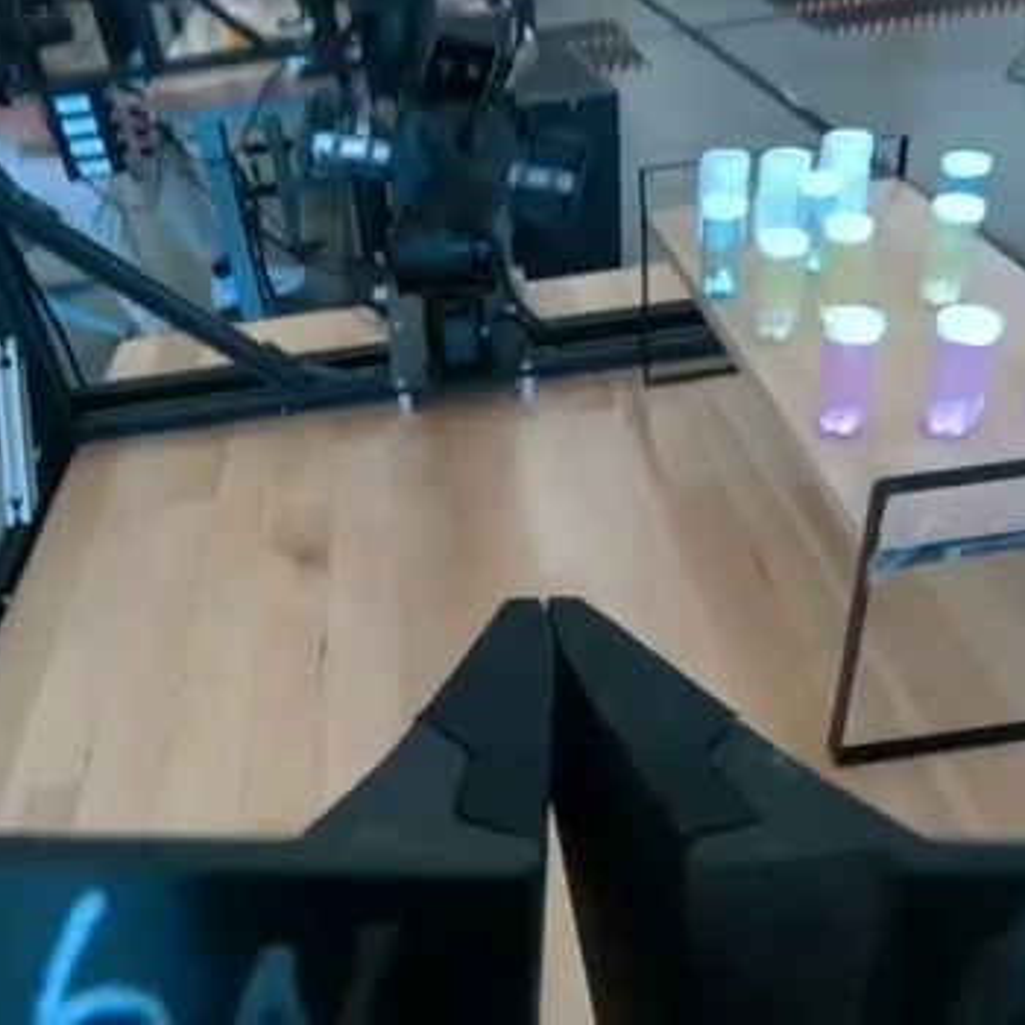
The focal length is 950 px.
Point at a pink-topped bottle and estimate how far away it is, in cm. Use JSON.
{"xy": [850, 323], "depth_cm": 44.6}
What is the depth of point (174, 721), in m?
0.574
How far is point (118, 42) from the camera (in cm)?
200.2
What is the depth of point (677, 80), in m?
4.305
